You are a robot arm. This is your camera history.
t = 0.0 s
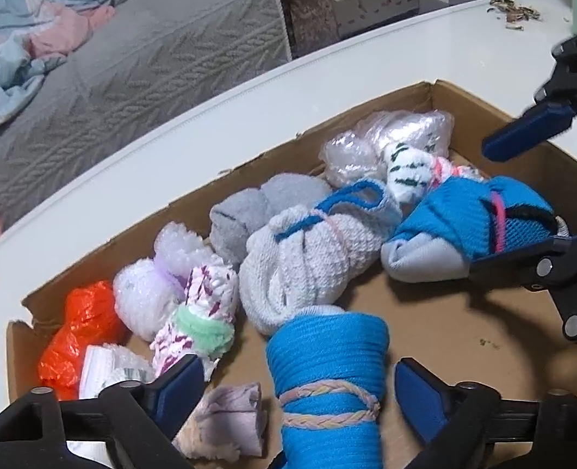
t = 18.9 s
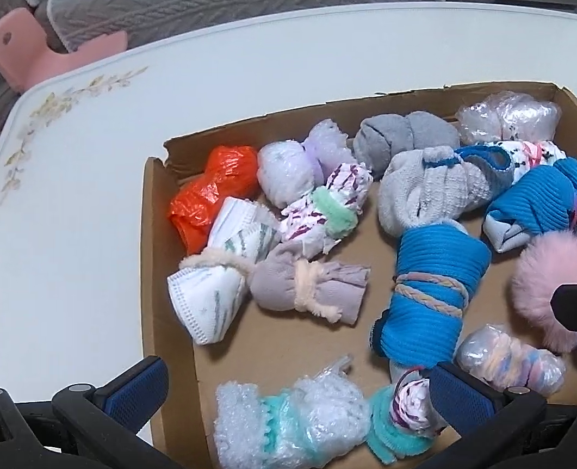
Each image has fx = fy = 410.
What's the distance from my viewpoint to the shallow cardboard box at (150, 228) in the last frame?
The camera is 23.5 cm from the shallow cardboard box at (150, 228) in the last frame.
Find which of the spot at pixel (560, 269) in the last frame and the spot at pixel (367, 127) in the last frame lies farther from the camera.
The spot at pixel (367, 127) in the last frame.
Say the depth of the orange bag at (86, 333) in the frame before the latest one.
19.4 cm or so.
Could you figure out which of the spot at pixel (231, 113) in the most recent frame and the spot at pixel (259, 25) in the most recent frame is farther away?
The spot at pixel (259, 25) in the most recent frame is the more distant one.
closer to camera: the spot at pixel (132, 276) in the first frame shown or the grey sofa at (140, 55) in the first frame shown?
Should be the spot at pixel (132, 276) in the first frame shown.
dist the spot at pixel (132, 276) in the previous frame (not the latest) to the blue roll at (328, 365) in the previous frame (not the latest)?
11.8 cm
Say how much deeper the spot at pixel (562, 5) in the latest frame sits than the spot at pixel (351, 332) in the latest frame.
Something like 86.0 cm.
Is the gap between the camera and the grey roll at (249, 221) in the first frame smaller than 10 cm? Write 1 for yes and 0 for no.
0
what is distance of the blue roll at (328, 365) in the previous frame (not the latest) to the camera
About 14.1 cm.
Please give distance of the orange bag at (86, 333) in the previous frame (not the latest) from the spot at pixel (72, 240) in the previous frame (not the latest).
13.6 cm or so.
